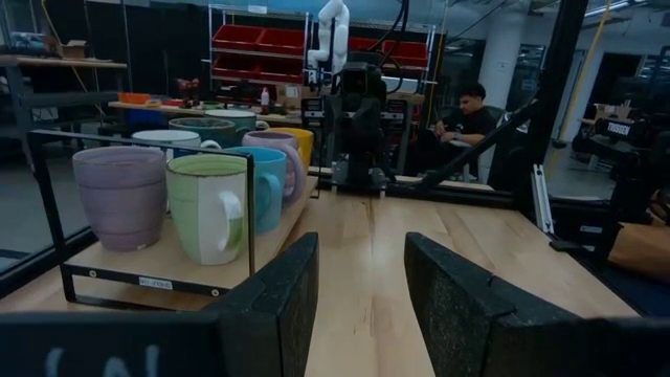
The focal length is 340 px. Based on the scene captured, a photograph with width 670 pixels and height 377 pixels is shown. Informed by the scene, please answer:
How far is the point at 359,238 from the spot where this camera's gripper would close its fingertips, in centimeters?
44.4

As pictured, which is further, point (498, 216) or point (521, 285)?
point (498, 216)

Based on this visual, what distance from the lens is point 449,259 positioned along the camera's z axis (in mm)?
85

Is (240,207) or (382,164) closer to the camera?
(240,207)

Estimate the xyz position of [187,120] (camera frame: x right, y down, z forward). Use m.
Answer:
(-0.243, -0.116, 0.549)

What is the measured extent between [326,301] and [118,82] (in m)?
4.36

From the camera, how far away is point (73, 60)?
133.57 inches

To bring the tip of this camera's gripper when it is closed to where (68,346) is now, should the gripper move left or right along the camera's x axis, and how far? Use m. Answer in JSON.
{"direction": "left", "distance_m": 0.038}

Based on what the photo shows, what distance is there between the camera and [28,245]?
2262 mm

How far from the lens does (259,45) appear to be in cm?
347.2

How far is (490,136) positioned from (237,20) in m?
3.64

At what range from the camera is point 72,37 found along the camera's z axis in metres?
3.63

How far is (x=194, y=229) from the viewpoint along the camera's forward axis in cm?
33.1

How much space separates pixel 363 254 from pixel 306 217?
152mm

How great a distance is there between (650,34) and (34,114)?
6.97 metres

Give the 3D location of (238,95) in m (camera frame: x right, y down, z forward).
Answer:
(-1.022, -0.994, 3.493)

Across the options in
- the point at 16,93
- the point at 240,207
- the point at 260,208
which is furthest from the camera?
the point at 16,93

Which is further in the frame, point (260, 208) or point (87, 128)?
point (87, 128)

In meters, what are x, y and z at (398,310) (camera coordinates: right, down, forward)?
(0.070, 0.135, 0.386)

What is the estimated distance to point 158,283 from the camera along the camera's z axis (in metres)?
0.33

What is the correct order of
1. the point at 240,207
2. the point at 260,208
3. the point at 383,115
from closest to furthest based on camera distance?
the point at 240,207
the point at 260,208
the point at 383,115

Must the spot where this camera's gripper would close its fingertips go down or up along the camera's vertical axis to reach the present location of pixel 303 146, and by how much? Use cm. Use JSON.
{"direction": "up", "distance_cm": 10.0}

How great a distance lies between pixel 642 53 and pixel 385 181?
518.2cm

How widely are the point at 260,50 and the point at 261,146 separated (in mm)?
3378

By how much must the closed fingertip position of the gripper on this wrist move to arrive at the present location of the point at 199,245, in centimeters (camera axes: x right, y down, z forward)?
(-14.9, 3.5, 23.1)

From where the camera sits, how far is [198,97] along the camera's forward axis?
11.789 ft

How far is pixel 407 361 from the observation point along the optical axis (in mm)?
317
